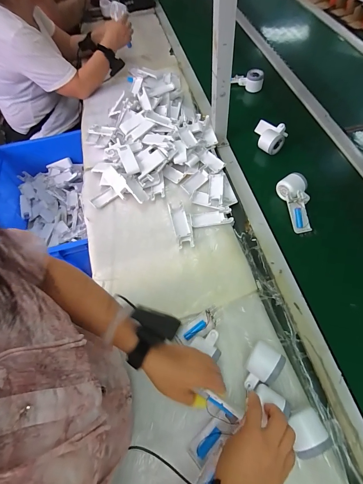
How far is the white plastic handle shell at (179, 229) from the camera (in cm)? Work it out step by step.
Endpoints: (180, 204), (192, 247)
Physical size ≈ 11.2 cm
Apparent size = sqrt((192 - 180)^2 + (247 - 204)^2) = 45 px
Focal length ≈ 260 px
Distance = focal length * physical size / apparent size = 260 * 11.2 / 45 = 64.7 cm
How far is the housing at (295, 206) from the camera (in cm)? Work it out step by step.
Endpoints: (286, 176), (311, 231)
Physical size ≈ 15.3 cm
Apparent size = sqrt((311 - 286)^2 + (231 - 176)^2) = 60 px
Distance = focal length * physical size / apparent size = 260 * 15.3 / 60 = 66.3 cm
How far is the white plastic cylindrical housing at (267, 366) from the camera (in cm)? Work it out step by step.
Endpoints: (271, 346), (247, 391)
Physical size ≈ 9.1 cm
Apparent size = sqrt((271 - 247)^2 + (391 - 346)^2) = 51 px
Distance = focal length * physical size / apparent size = 260 * 9.1 / 51 = 46.4 cm
